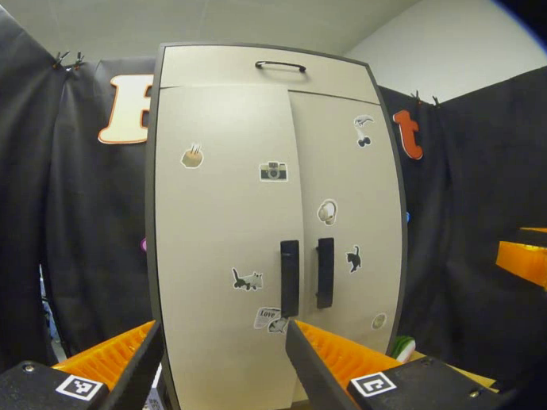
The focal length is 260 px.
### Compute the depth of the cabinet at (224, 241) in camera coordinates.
About 0.395 m from the camera.

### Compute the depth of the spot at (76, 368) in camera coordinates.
About 0.061 m from the camera.

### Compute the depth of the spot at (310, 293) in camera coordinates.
About 0.460 m from the camera.

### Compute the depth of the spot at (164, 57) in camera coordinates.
About 0.427 m from the camera.

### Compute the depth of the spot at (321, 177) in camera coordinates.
About 0.493 m from the camera.

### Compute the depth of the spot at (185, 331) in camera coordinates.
About 0.355 m from the camera.

